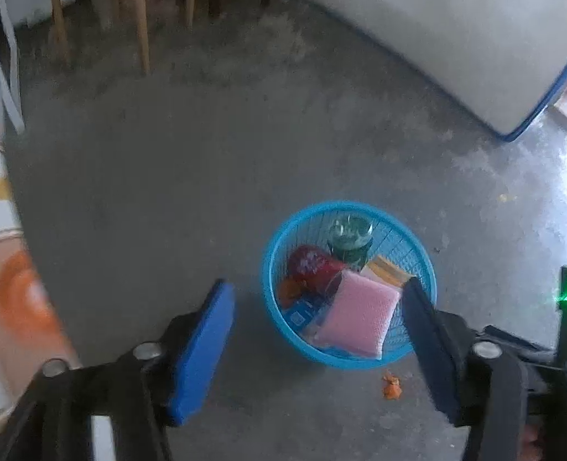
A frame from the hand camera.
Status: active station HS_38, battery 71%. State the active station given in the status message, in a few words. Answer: Station HS_38
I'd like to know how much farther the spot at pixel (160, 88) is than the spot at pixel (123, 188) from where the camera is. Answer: 17.2 centimeters
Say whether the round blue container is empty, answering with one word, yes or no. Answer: No
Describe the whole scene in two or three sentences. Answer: A round blue container holding a pink block-like item, a dark red item, a green item and a few other small things sits on a worn grey floor. The dark jaws of a gripper reach in from the bottom on either side of it, and a small orange piece lies on the floor nearby. Wooden legs are visible at the top left, and a pale panel with a blue edge is at the top right.
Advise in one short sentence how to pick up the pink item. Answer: Grip it gently by its opposite sides and lift it straight up, clear of the rim.
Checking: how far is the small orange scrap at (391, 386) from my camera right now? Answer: 58.5 centimeters
